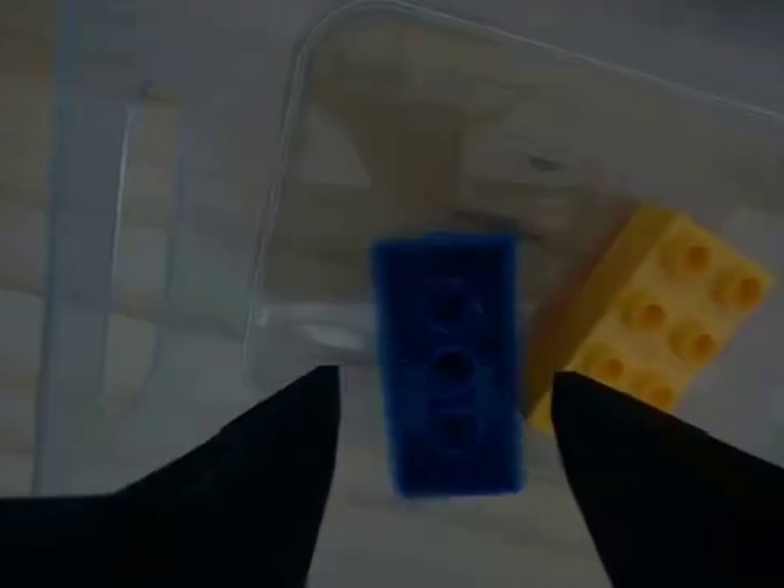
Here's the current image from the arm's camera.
Are the gripper and the yellow brick seen at (x=634, y=332) aligned to within 0.03 m?
1: Yes 2: No
2
Checking: how far is the yellow brick seen at (x=634, y=332) from my camera right now?
1: 0.032 m 2: 0.051 m 3: 0.082 m 4: 0.131 m
4
Approach-axis distance from fingertips to the blue brick seen at (x=446, y=275), please.
1: 0.024 m 2: 0.038 m
1
My camera shows the blue brick seen at (x=446, y=275); should I move up or down in this frame to point straight at it?
1: down 2: up
2
